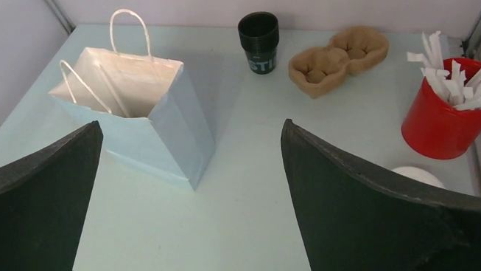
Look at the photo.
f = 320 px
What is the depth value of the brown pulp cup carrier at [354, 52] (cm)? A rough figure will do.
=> About 73 cm.
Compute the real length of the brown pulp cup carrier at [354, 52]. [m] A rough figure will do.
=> About 0.22 m.
